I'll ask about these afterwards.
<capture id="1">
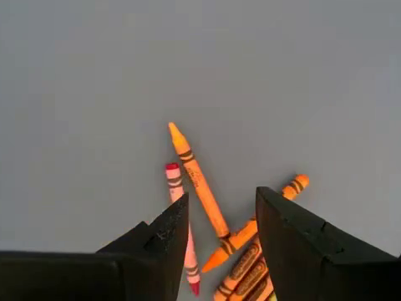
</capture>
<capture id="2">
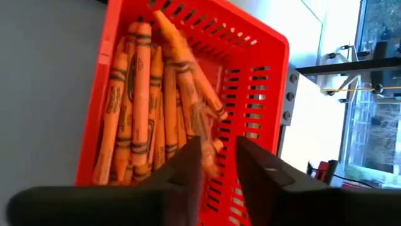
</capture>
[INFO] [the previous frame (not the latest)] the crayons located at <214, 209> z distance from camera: 187 mm.
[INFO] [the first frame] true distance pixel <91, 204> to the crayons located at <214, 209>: 84 mm.
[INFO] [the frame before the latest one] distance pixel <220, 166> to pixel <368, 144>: 120 mm.
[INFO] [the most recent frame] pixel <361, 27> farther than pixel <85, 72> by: 2196 mm.
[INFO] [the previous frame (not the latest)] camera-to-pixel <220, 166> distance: 194 mm.
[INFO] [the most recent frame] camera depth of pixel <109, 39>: 78 mm.
